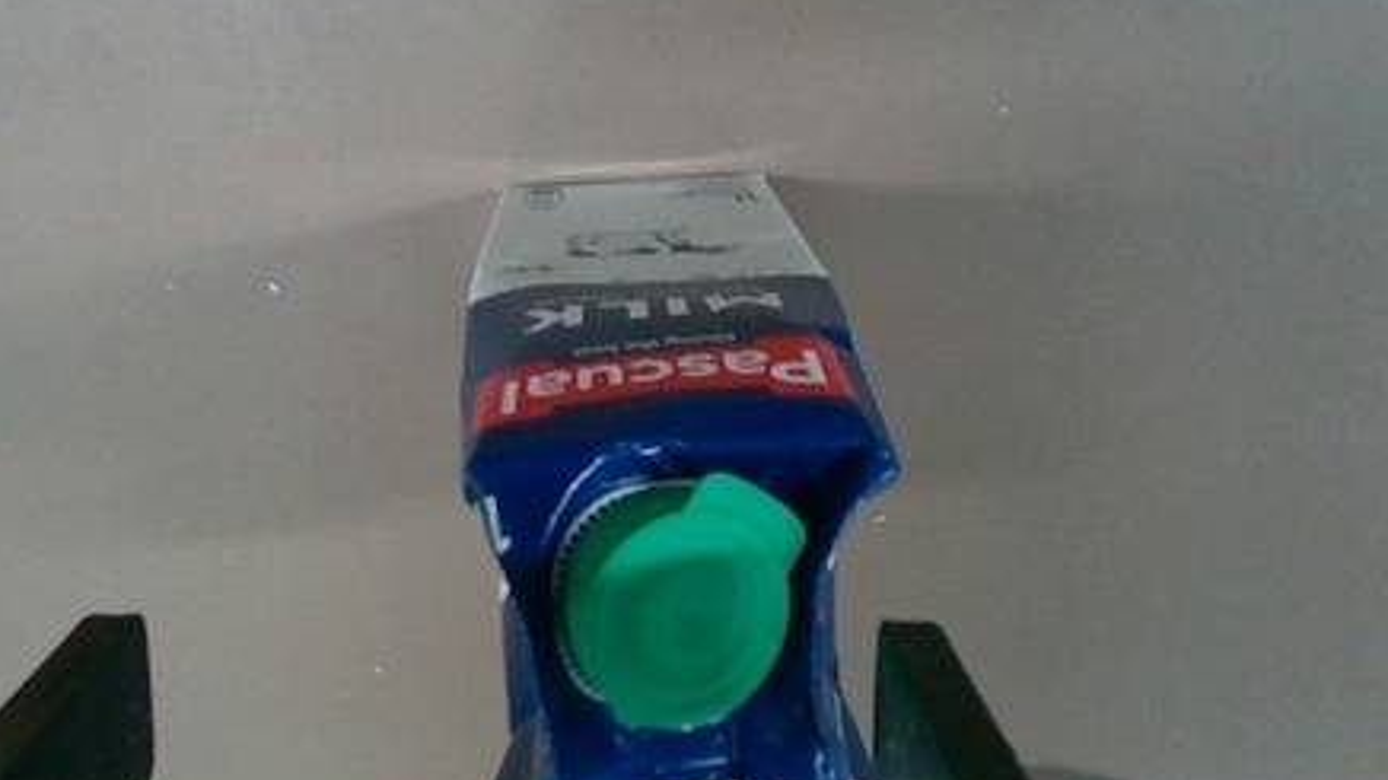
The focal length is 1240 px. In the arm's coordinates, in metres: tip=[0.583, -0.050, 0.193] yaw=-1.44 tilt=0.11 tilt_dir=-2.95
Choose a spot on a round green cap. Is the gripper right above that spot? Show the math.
Round green cap: at (673, 606)
Spot straight below the gripper: (514, 667)
Gap right in the image ~ 0.022 m
Gap up in the image ~ 0.011 m
Image right, in the arm's axes = (cos(yaw), sin(yaw)) = (cos(-1.44), sin(-1.44)) = (0.130, -0.991)
Image up, in the arm's axes = (-sin(yaw), cos(yaw)) = (0.991, 0.130)
Move = gap right * image right + gap up * image up = 0.022 * (0.130, -0.991) + 0.011 * (0.991, 0.130) = (0.014, -0.020) m
New position = tip + move = (0.583, -0.050) + (0.014, -0.020) = (0.597, -0.070) m
Length of the move = sqrt(0.014**2 + (-0.020)**2) = 0.024 m
Lined up (within 0.02 m)? 0.024 >= 0.02, so no
